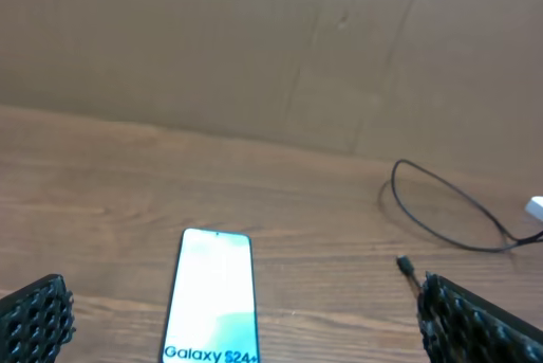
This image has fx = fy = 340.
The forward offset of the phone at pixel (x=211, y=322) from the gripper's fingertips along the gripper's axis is 12.8 cm.
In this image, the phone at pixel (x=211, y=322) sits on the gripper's left.
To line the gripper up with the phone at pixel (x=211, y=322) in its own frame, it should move 1.9 cm left and 16.1 cm down.
